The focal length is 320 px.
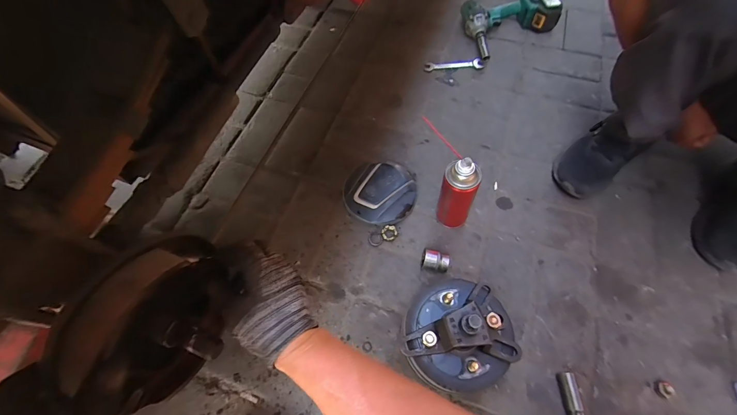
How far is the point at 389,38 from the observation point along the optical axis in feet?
2.963

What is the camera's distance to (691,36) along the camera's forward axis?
0.388 metres

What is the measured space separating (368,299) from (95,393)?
0.397 m

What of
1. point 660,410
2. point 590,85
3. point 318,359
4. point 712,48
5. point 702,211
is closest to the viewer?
point 318,359

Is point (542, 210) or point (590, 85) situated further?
point (590, 85)

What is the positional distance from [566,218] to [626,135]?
17.5 cm

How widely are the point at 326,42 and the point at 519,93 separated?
21.29 inches

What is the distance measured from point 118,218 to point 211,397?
32.6cm

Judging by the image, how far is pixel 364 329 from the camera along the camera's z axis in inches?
21.35

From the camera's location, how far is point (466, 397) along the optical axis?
0.496 meters

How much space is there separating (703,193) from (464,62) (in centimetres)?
58.2

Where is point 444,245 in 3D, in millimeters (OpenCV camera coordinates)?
(147, 72, 616)

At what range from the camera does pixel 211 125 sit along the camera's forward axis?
41.5 centimetres

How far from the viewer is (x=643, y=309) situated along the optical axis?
53.7cm

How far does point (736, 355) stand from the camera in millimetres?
501

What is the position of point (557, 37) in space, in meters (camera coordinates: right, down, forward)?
(0.530, -0.475, 0.892)

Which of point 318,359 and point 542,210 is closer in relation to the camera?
point 318,359

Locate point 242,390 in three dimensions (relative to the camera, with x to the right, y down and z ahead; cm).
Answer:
(-20.0, 29.1, 50.5)

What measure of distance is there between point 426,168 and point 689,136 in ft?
1.593

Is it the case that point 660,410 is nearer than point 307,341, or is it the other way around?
point 307,341

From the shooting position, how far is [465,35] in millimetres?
891

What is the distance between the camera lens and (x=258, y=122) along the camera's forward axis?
2.546 feet

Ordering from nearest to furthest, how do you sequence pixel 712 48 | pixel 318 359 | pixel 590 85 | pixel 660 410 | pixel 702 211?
pixel 318 359, pixel 712 48, pixel 660 410, pixel 702 211, pixel 590 85
